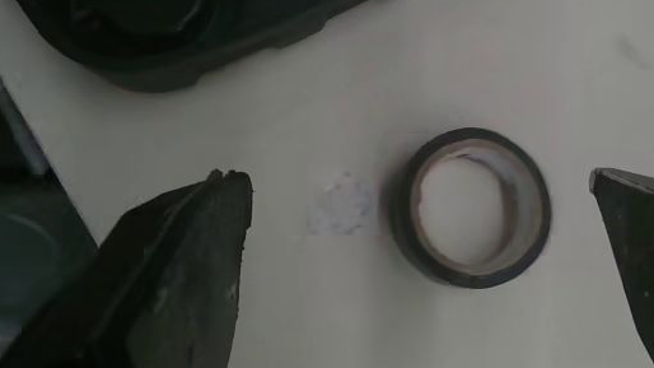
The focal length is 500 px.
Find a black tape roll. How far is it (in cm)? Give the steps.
Position in the image: (528, 209)
Edge pixels: (411, 159), (533, 261)
Span in the image = sqrt((533 - 411)^2 + (261 - 159)^2) = 159 px
True span ≈ 5.1 cm
Depth = focal length * true span / span in the image = 500 * 5.1 / 159 = 16.0 cm
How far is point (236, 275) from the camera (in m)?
0.091
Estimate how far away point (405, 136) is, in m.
0.176
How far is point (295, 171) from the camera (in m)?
0.168
